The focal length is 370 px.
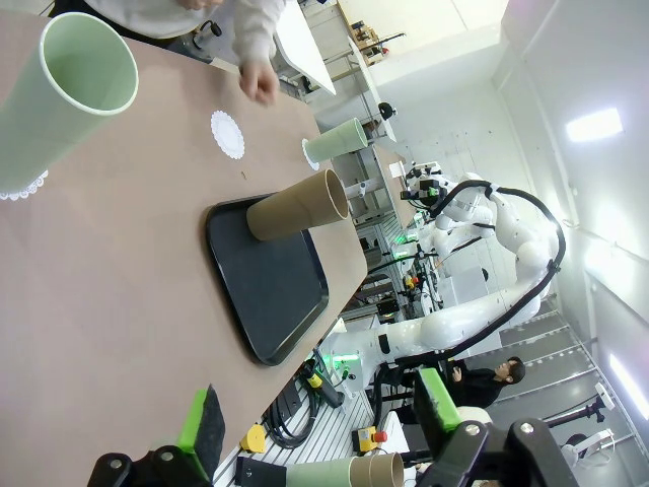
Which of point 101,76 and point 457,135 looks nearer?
point 101,76

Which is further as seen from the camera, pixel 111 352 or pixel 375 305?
pixel 375 305

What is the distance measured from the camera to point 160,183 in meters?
0.45

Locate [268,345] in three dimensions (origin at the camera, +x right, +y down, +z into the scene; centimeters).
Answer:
(-8.2, 15.0, 56.6)

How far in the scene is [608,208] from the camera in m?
2.65

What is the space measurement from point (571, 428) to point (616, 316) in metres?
1.28

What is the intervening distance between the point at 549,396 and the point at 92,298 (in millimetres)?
3857

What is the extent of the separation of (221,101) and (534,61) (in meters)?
3.98

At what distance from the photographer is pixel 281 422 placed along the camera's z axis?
741 millimetres

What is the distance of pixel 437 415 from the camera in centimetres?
10.2

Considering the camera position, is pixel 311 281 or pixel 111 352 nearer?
pixel 111 352

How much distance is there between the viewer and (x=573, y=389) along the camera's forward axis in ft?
9.38

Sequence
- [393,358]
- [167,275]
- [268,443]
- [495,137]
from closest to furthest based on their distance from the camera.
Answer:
[167,275], [268,443], [393,358], [495,137]

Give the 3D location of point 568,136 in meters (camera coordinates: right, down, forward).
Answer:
(2.552, -1.171, 3.040)

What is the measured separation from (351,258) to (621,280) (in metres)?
3.17

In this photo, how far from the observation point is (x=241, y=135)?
2.241 ft

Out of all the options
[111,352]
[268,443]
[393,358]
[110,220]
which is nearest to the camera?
[111,352]

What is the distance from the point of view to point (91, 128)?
8.06 inches

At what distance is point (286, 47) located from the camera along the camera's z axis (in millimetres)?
1227

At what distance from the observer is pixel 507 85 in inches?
161.49

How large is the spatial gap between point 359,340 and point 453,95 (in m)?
4.38

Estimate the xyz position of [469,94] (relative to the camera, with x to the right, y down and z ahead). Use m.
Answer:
(1.986, -2.071, 4.315)

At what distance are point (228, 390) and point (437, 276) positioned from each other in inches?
102.46
